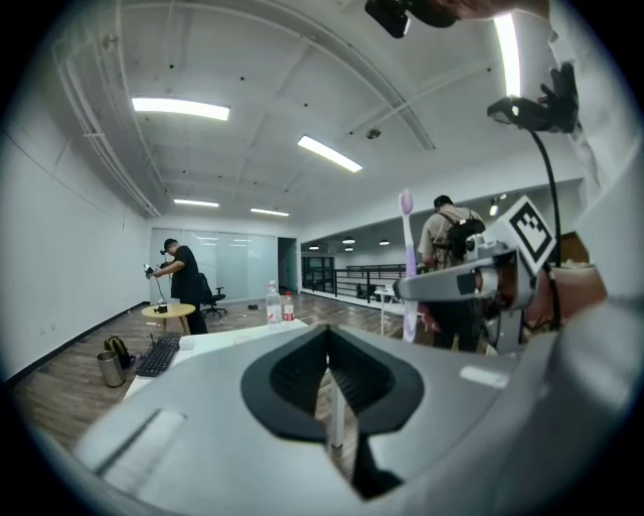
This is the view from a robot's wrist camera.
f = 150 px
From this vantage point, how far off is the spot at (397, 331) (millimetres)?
The camera is 2184 millimetres from the spot at (397, 331).
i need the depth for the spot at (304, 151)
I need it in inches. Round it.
Maybe 123 inches.
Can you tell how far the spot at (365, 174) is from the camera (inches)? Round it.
Roughly 143 inches.
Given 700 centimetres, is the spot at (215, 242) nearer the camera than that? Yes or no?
Yes.
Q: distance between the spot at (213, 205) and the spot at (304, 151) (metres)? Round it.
That's roughly 2.76 metres.
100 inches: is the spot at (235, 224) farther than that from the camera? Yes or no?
Yes.
